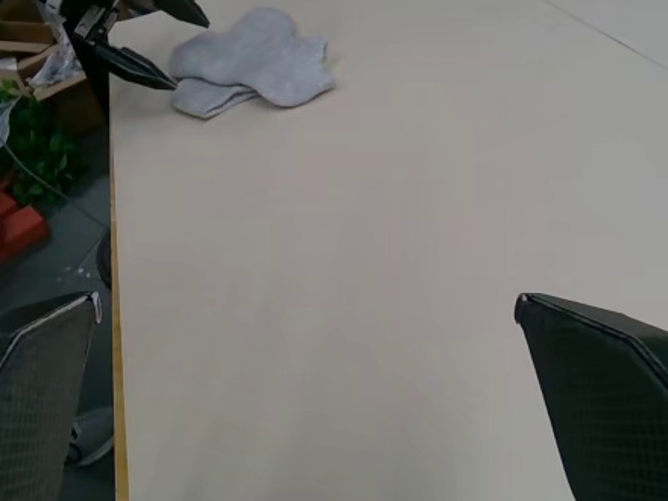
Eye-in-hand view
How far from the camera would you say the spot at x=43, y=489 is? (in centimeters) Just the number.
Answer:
7.2
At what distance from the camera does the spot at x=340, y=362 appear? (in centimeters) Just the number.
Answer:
27.3
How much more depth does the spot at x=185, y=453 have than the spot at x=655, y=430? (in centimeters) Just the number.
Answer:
18.3
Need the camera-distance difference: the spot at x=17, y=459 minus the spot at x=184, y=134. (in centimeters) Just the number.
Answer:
-39.1
